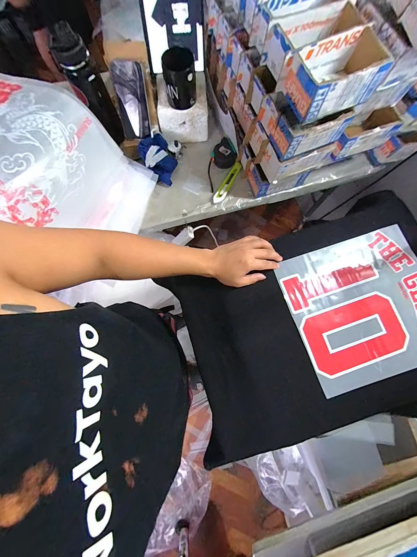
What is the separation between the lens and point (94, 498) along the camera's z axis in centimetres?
18.5

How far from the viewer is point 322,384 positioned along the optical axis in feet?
1.521

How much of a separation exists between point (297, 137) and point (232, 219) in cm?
108.1

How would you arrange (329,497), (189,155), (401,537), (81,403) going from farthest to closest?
1. (189,155)
2. (329,497)
3. (401,537)
4. (81,403)

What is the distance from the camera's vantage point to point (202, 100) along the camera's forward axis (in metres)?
0.657

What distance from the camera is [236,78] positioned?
0.590 meters

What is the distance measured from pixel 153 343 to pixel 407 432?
2.156ft

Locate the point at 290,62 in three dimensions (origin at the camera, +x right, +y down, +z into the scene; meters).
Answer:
(0.155, -0.407, 0.425)

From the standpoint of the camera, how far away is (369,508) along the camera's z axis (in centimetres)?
43.8

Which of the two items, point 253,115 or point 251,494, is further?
point 251,494

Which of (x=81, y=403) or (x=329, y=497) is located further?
(x=329, y=497)

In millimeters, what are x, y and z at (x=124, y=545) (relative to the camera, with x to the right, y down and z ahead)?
(-74, 236, 199)

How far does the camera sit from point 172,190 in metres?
0.714

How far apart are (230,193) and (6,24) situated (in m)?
2.165

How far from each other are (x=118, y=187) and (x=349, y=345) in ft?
2.385

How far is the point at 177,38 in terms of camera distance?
2.096 feet

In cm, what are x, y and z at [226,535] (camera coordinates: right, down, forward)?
(9.4, 137.1, 119.9)

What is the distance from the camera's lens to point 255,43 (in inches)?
19.77

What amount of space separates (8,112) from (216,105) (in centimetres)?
58.6

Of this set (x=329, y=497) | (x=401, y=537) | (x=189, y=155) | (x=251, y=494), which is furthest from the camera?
(x=251, y=494)

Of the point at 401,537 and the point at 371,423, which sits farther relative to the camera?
the point at 371,423

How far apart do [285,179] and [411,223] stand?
0.328 meters

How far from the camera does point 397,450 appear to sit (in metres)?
0.546
